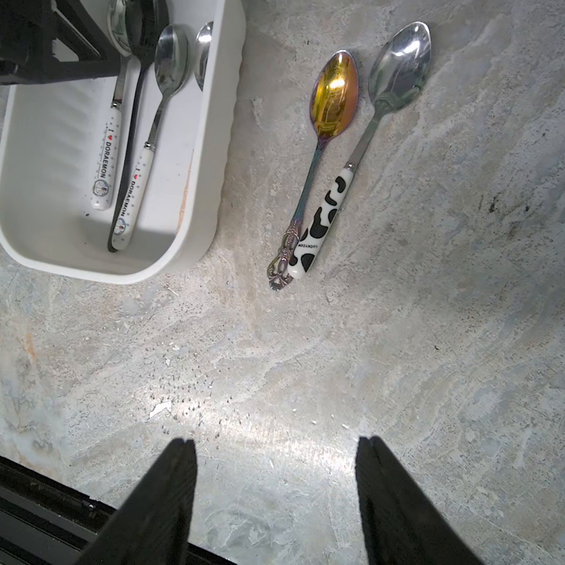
Q1. To aim straight at the gold spoon at x=334, y=97, how far up or down in the end effector's frame should the gripper travel?
(A) 3.3 inches up
(B) 3.3 inches down
A1. A

Q2. How far ahead, along the approach direction, is the gold spoon at x=334, y=97 from the gripper fingers?
(A) 12.8 inches
(B) 7.6 inches
A2. B

Q3. How far do I need to slide sideways to line up with the gold spoon at x=334, y=97?
(A) 1.8 inches to the left
(B) 1.8 inches to the right
A3. B

